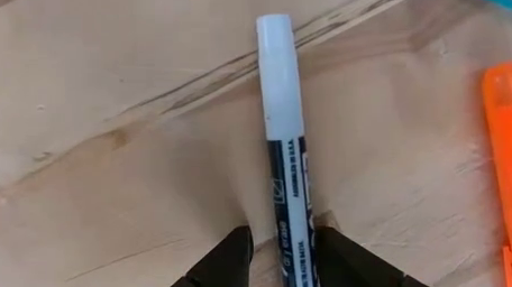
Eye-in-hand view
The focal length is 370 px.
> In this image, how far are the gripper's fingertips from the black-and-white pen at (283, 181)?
The fingertips are 2.8 cm from the black-and-white pen at (283, 181).
